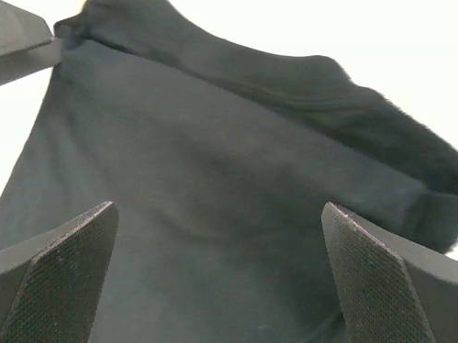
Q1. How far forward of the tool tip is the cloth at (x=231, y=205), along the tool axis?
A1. Approximately 0.9 inches.

